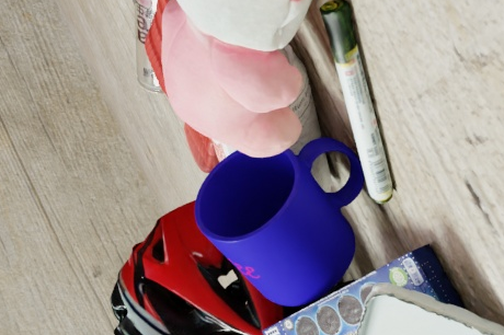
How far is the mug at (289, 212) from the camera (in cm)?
68.1
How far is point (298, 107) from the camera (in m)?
0.693
